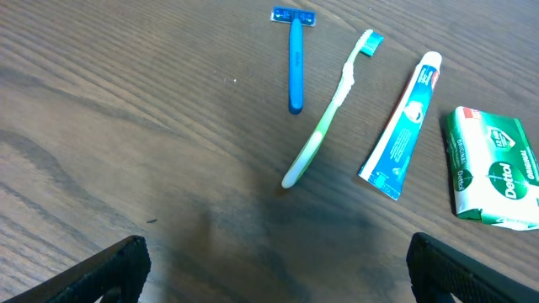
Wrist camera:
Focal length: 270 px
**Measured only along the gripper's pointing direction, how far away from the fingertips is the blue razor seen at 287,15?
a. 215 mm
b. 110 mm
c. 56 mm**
a. 215 mm

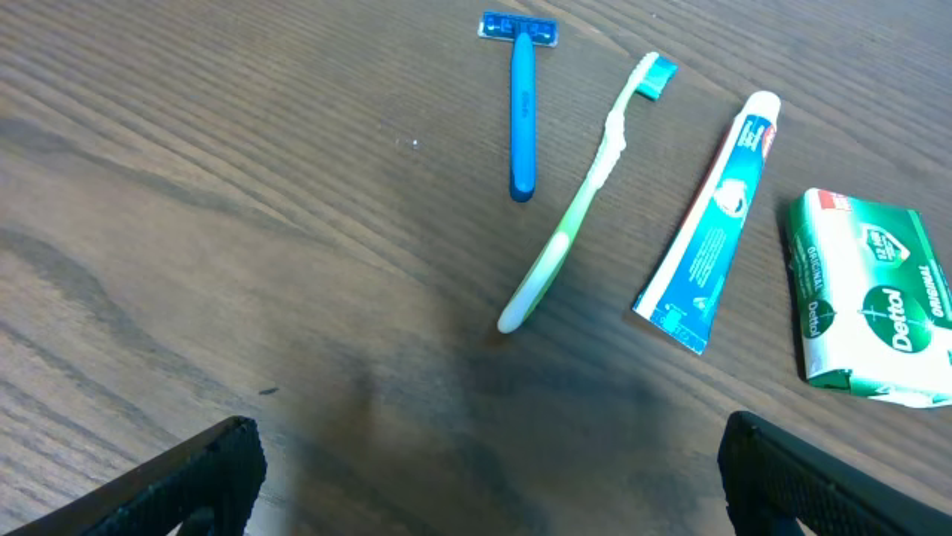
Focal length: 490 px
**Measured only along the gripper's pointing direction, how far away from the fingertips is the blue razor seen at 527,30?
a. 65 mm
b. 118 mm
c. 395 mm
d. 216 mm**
d. 216 mm

